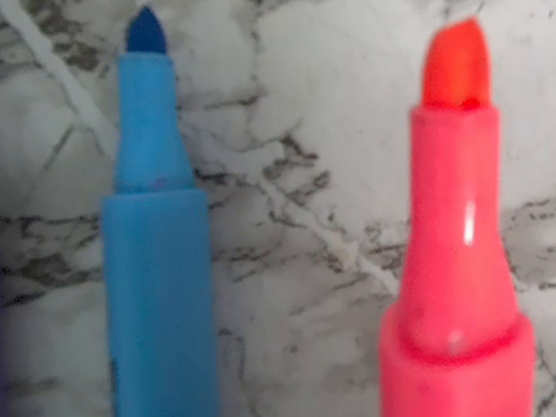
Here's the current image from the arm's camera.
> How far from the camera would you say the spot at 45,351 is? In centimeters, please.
Looks like 10.9 centimeters.
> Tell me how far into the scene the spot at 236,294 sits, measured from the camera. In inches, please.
Its depth is about 4.0 inches.
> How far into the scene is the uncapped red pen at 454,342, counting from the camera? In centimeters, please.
Approximately 4.9 centimeters.
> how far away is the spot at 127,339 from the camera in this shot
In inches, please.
3.6 inches, roughly.
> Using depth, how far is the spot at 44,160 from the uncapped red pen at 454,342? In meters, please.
Straight line: 0.079 meters.
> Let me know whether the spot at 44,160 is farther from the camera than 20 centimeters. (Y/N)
N
